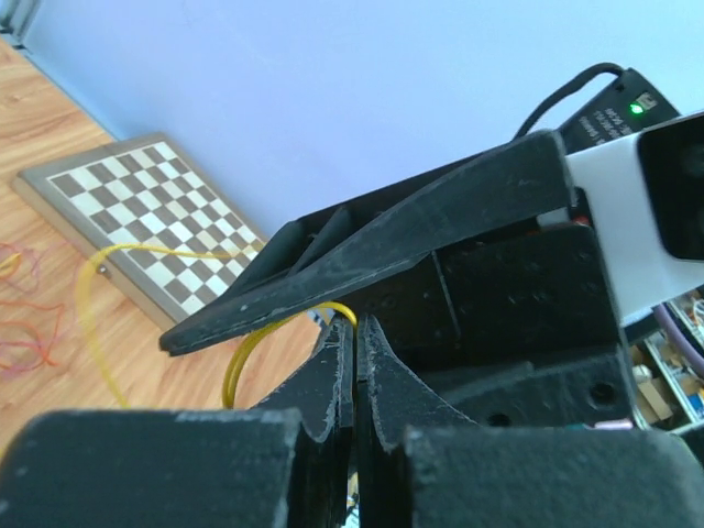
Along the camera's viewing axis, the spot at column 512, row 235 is 14.8cm out.
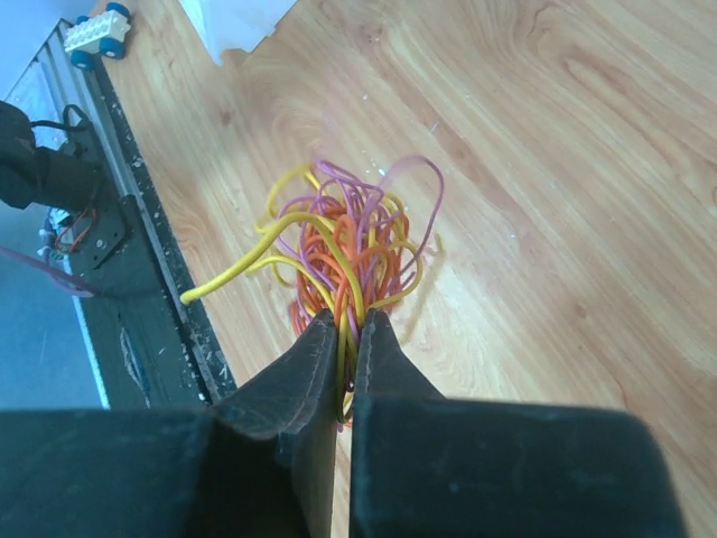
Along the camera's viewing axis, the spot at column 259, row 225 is 43.4cm out.
